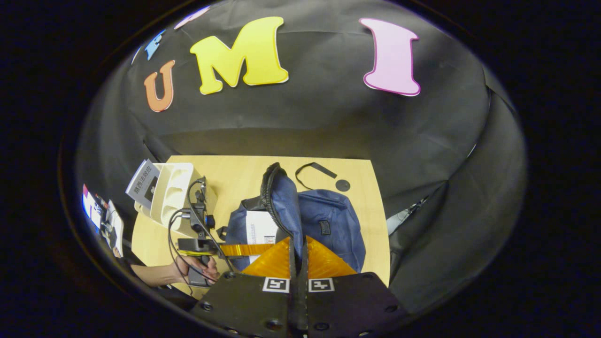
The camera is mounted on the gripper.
The distance between the lens and pixel x=393, y=79 is 0.28 meters.
From where the picture was taken, pixel x=316, y=127 is about 0.49 meters away.
A straight line from pixel x=316, y=127 to pixel x=230, y=93 would be 0.34 meters long.
Pixel x=229, y=154 has a depth from the camera of 0.66 meters.
The distance between the lens and pixel x=230, y=93 is 0.41 meters.
In this photo, of pixel x=369, y=121 and pixel x=299, y=175, the more distant one is pixel x=299, y=175.
